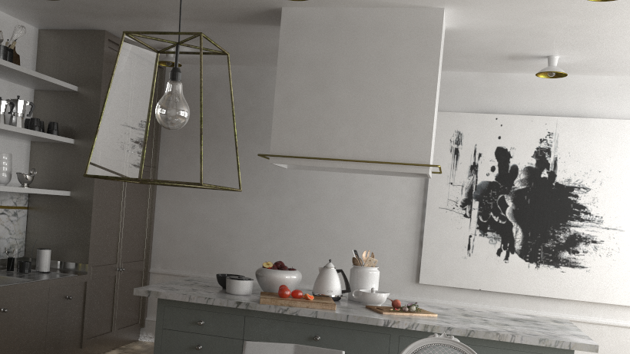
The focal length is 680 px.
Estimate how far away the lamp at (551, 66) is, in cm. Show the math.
Opposite edges: (535, 74), (567, 74)
Real size ~ 21.0 cm
Size in the image = 567 - 535 = 32 px
Depth = focal length * real size / size in the image = 680 * 21.0 / 32 = 446.2 cm
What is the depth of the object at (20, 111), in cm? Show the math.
Opposite edges: (19, 96), (13, 125)
Real size ~ 19.0 cm
Size in the image = sqrt((19 - 13)**2 + (125 - 96)**2) = 30 px
Depth = focal length * real size / size in the image = 680 * 19.0 / 30 = 430.7 cm
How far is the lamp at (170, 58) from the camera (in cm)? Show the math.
Opposite edges: (158, 63), (183, 63)
Real size ~ 18.6 cm
Size in the image = 183 - 158 = 25 px
Depth = focal length * real size / size in the image = 680 * 18.6 / 25 = 505.9 cm
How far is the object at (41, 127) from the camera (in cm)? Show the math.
Opposite edges: (24, 121), (58, 129)
Real size ~ 23.9 cm
Size in the image = sqrt((58 - 24)**2 + (129 - 121)**2) = 35 px
Depth = focal length * real size / size in the image = 680 * 23.9 / 35 = 464.3 cm
